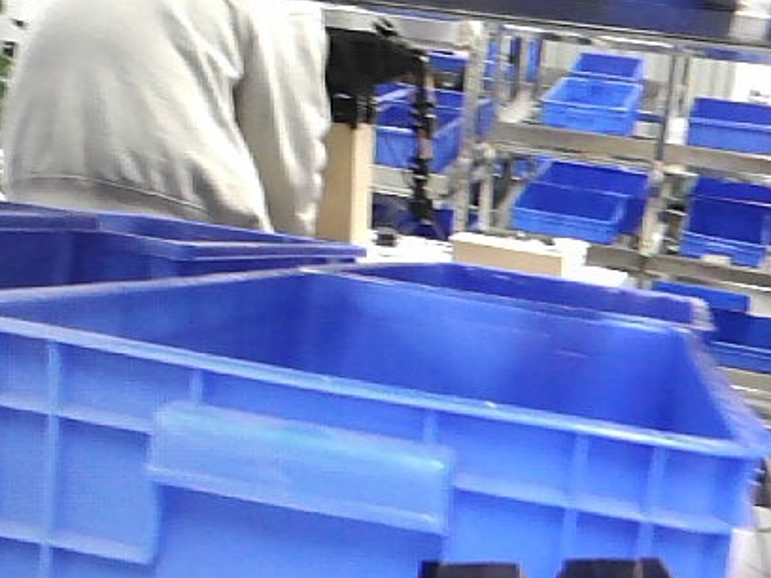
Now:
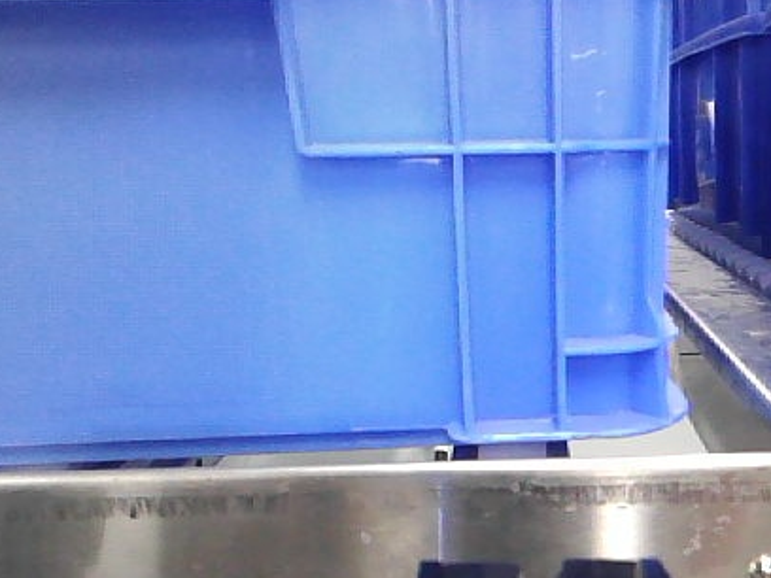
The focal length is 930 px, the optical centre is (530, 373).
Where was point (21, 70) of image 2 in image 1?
[272, 526]
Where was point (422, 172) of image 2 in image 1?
out of view
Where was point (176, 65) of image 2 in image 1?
[372, 542]
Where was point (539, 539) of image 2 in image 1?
out of view
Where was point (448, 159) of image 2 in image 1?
out of view
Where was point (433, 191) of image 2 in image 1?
out of view
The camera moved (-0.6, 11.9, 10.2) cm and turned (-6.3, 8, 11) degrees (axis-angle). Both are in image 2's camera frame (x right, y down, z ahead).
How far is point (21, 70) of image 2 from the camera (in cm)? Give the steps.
Match in image 1: (272, 526)
Lens distortion: small
With the camera's turn undone = (272, 526) rotated by (6.3, -8, -11) degrees = (157, 488)
Shift in y = 488 - 70 = 418 px
Pixels from centre = 488 - 373 = 115 px
Depth = (focal length × move down - pixels from centre × move ahead) / shift = (930 × 11.9 - 115 × 10.2) / 418 = (11067 - 1173) / 418 = 9894 / 418 = 23.7 cm
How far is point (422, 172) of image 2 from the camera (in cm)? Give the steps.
Match in image 1: out of view, so can't triangulate
Estimated depth ≈ 25.2 cm
